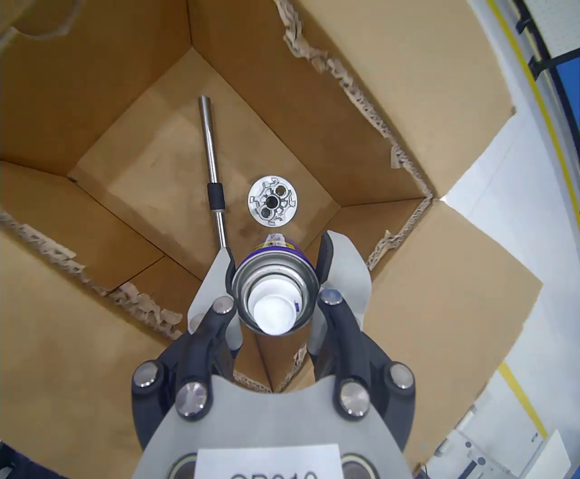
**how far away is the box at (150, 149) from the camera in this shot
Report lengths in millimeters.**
The depth is 261mm.

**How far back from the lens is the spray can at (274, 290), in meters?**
0.091m, roughly.

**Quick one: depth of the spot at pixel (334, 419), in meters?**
0.055m or so.

